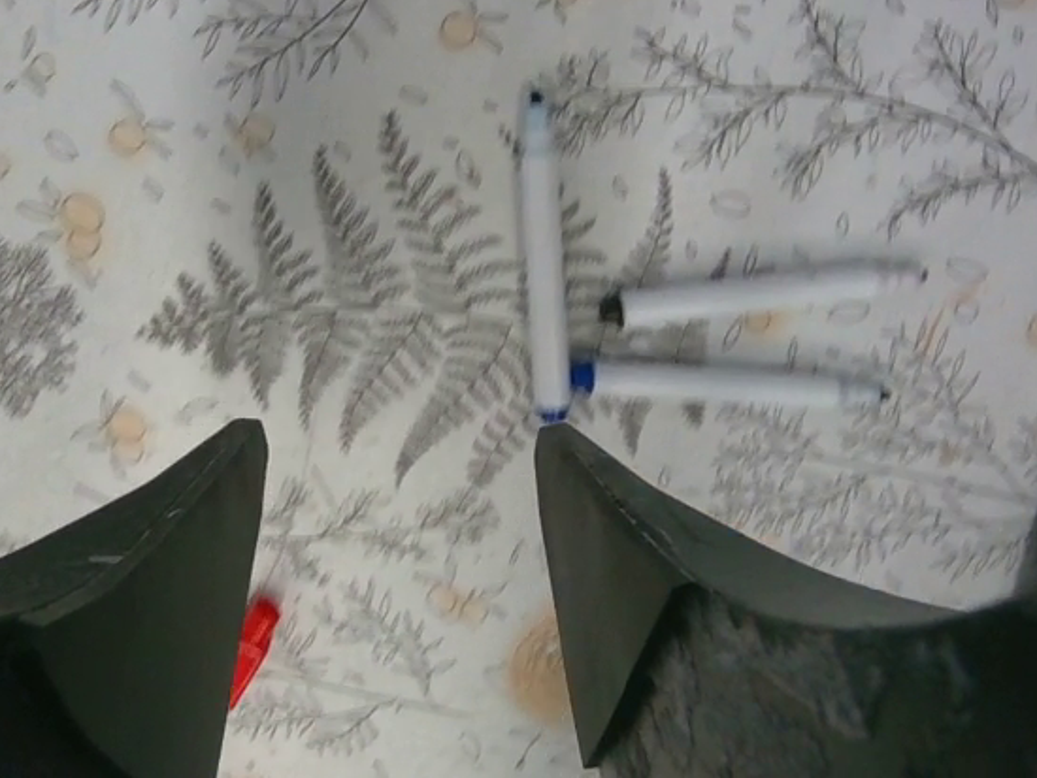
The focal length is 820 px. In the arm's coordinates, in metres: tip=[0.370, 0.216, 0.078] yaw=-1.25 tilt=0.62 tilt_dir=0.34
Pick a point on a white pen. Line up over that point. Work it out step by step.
White pen: pixel (638, 307)
Going straight down, the gripper lands at: (407, 332)
Offset right in the image ≈ 0.061 m
Offset up in the image ≈ 0.008 m
Image right, in the arm's axes = (cos(yaw), sin(yaw)) = (cos(-1.25), sin(-1.25)) = (0.315, -0.949)
Image up, in the arm's axes = (-sin(yaw), cos(yaw)) = (0.949, 0.315)
Move = offset right * image right + offset up * image up = 0.061 * (0.315, -0.949) + 0.008 * (0.949, 0.315) = (0.027, -0.055) m
Goal = tip + move = (0.370, 0.216) + (0.027, -0.055) = (0.397, 0.161) m
Distance to move = sqrt(0.027^2 + (-0.055)^2) = 0.061 m
Already lined up (within 0.02 m)? 0.061 >= 0.02, so no
